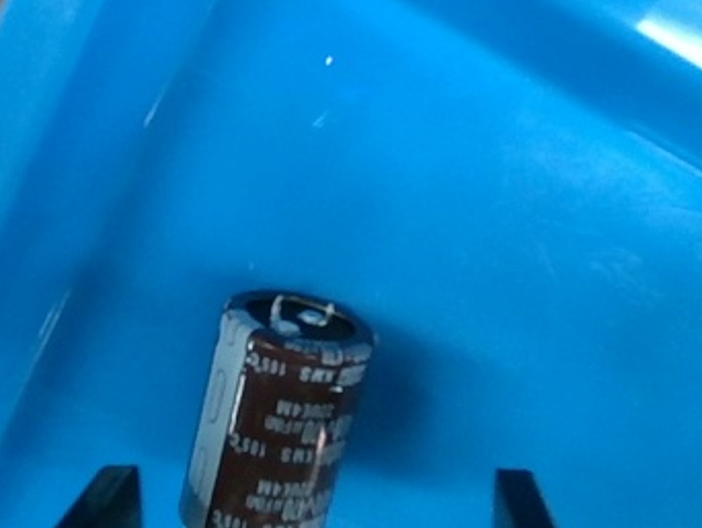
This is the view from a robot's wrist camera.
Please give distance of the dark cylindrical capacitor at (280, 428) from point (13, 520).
8.1 centimeters
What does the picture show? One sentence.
A brown cylindrical capacitor with a pale stripe and printed markings sits in a blue plastic tray, with dark gripper tips at the bottom edge.
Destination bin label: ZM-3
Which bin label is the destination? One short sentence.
The destination bin label is ZM-3.
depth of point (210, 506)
15.1 centimeters
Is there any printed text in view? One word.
Yes
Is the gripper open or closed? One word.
Open
